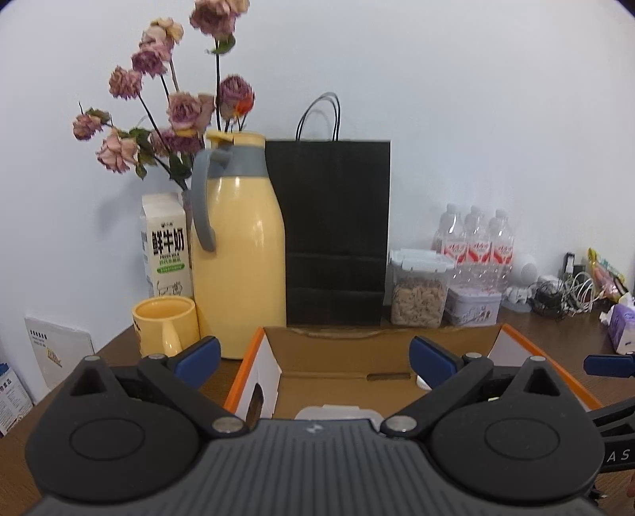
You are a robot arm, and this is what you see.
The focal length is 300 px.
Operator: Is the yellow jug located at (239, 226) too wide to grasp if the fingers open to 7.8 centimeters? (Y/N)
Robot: Y
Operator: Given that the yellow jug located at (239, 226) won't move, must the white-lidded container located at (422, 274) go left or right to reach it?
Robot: left
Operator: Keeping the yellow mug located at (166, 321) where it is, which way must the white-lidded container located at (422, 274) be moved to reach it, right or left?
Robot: left
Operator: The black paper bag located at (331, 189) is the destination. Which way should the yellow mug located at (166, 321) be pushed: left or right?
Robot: right
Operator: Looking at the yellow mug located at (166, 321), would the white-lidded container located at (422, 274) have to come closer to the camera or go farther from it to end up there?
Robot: closer
